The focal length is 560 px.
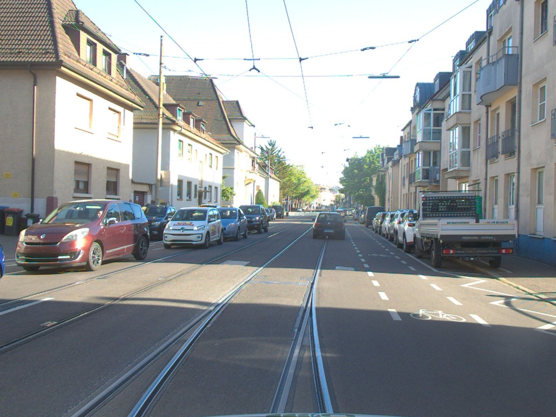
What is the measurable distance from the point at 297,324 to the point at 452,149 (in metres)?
24.1

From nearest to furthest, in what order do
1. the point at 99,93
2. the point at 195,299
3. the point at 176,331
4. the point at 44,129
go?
the point at 176,331
the point at 195,299
the point at 44,129
the point at 99,93

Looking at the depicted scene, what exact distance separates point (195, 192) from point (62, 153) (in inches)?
928

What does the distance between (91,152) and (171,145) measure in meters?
13.2

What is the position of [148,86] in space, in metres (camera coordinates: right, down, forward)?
(-10.64, -9.50, 45.96)

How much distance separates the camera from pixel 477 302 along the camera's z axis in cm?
1017

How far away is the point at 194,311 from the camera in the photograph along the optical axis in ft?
27.4

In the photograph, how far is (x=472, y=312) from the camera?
8910 mm

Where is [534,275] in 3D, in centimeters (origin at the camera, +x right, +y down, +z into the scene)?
(678, 168, 1483)

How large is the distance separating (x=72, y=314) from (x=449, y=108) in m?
31.4

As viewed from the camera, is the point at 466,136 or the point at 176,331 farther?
the point at 466,136

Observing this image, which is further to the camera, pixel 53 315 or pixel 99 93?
pixel 99 93

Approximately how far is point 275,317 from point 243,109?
66.4m

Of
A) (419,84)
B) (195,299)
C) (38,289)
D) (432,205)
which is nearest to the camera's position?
(195,299)

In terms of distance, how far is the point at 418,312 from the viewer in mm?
8727

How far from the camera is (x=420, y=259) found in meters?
19.2

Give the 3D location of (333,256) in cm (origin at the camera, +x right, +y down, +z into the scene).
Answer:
(181, 151, 1837)

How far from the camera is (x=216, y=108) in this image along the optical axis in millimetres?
69211

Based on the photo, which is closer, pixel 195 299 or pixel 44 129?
pixel 195 299

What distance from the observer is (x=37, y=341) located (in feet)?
20.4

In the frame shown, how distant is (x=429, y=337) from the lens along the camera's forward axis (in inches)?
278

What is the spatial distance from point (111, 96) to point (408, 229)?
53.9 ft

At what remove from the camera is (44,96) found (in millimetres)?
23433
